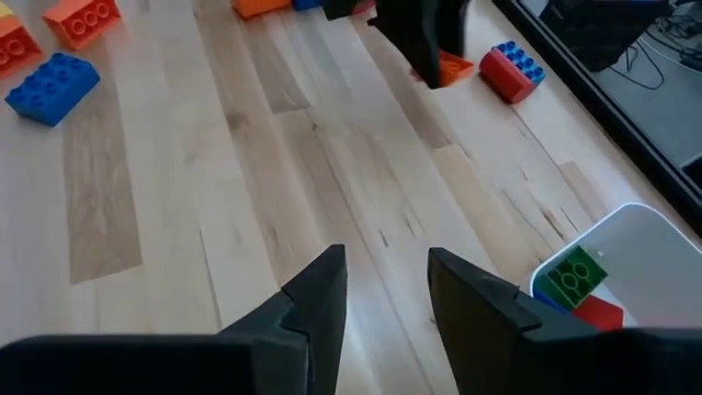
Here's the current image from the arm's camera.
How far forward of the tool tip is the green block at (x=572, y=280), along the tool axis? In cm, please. About 14.4 cm, forward only.
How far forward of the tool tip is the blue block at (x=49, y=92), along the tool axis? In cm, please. About 21.3 cm, forward only.
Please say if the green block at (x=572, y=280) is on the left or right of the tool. That's right.
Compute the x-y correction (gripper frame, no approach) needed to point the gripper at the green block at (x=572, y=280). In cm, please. Move 15.9 cm to the right and 10.2 cm down.
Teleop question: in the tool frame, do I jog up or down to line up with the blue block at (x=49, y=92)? For pointing at the blue block at (x=49, y=92), the required vertical shift in gripper coordinates is up.
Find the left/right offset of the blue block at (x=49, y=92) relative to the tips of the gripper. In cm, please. Around 26.9 cm to the left.
